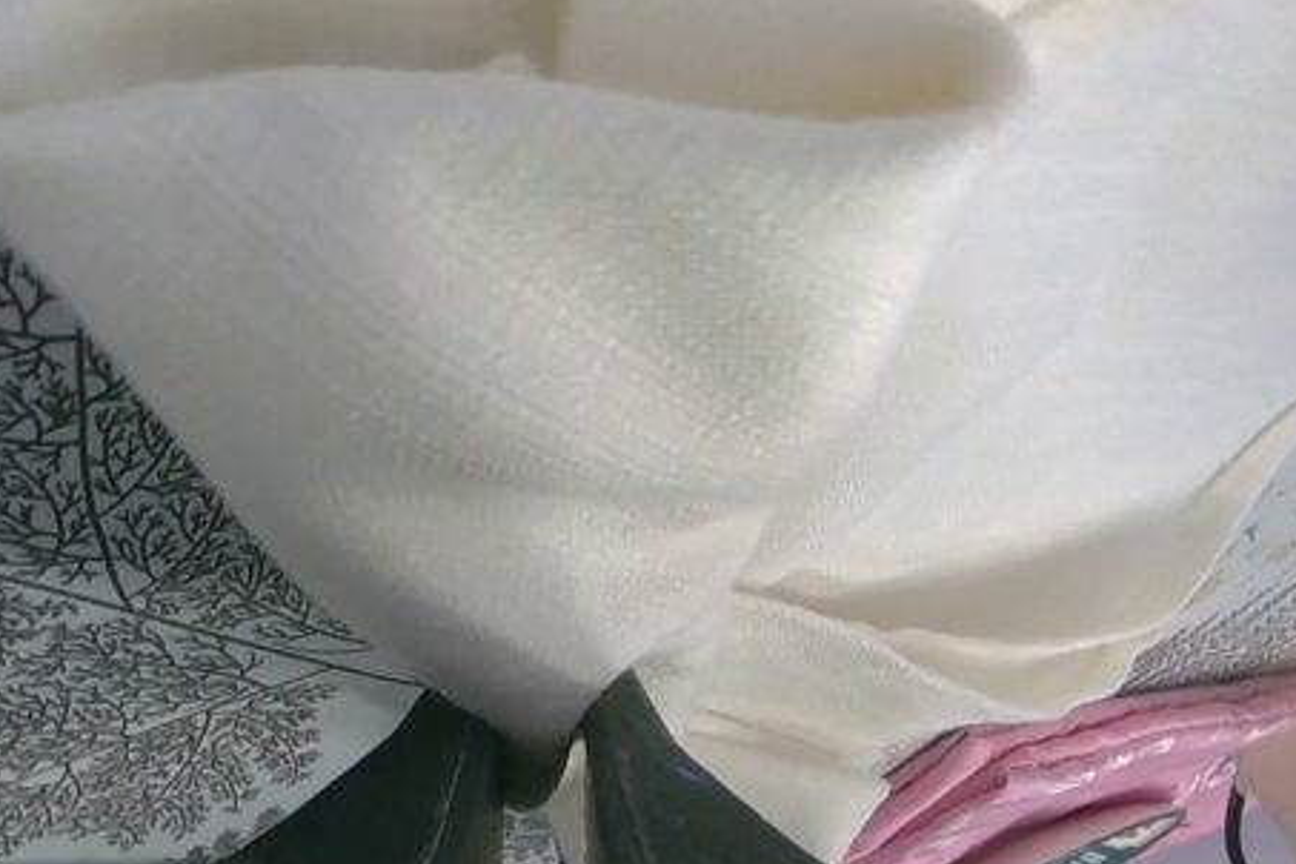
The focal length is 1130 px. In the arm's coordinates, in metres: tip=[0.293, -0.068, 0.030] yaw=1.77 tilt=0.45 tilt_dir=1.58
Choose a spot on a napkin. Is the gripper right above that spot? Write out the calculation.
Napkin: pixel (605, 270)
Where the gripper would land: (498, 587)
Offset right in the image: about 0.005 m
Offset up in the image: about 0.070 m
Image right, in the arm's axes = (cos(yaw), sin(yaw)) = (cos(1.77), sin(1.77)) = (-0.198, 0.980)
Image up, in the arm's axes = (-sin(yaw), cos(yaw)) = (-0.980, -0.198)
Move = offset right * image right + offset up * image up = 0.005 * (-0.198, 0.980) + 0.070 * (-0.980, -0.198) = (-0.070, -0.009) m
Goal = tip + move = (0.293, -0.068) + (-0.070, -0.009) = (0.223, -0.077) m
Distance to move = sqrt((-0.070)^2 + (-0.009)^2) = 0.071 m
Lined up (within 0.02 m)? 0.071 >= 0.02, so no
